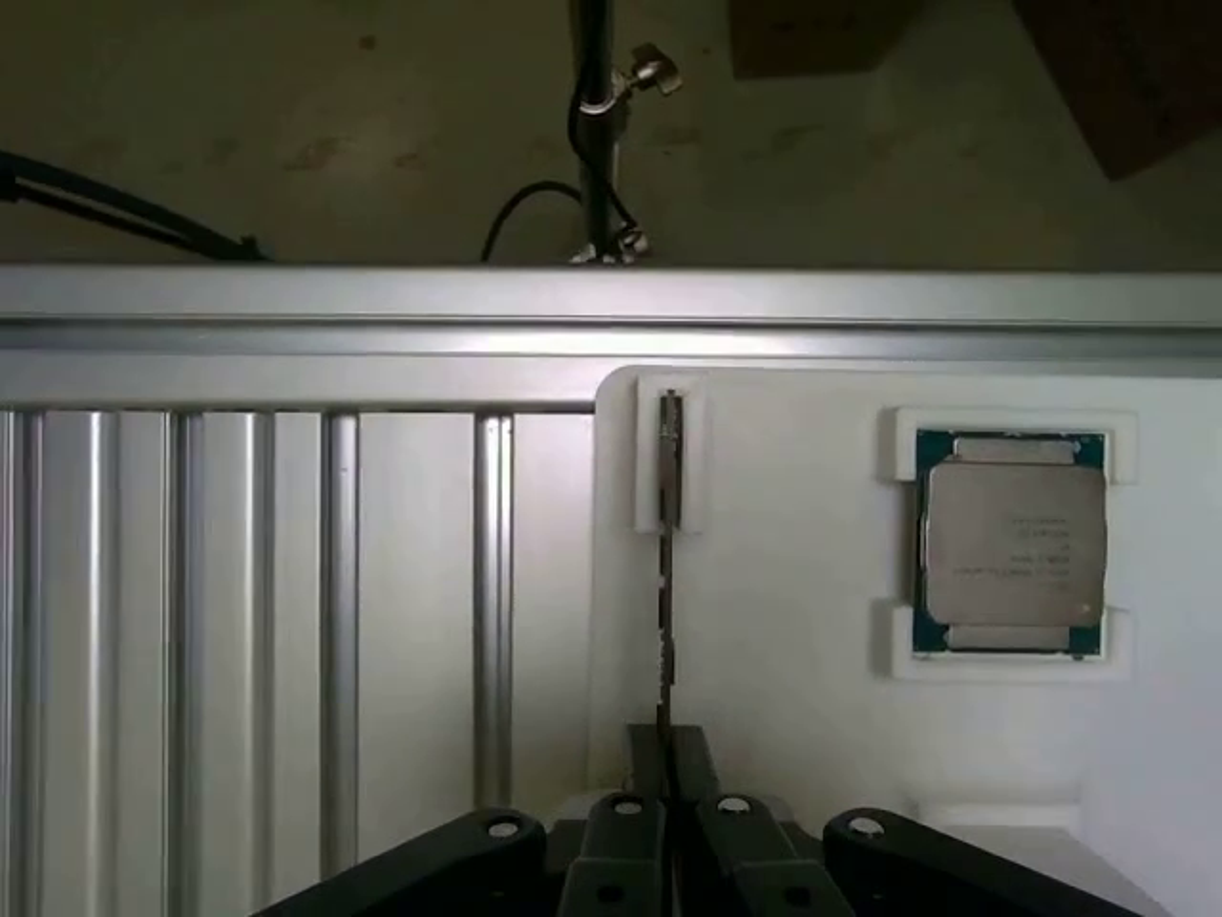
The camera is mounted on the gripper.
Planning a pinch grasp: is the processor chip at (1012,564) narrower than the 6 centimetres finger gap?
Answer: yes
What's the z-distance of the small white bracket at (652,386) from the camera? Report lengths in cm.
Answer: 16.3
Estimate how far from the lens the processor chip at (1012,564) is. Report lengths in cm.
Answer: 17.1
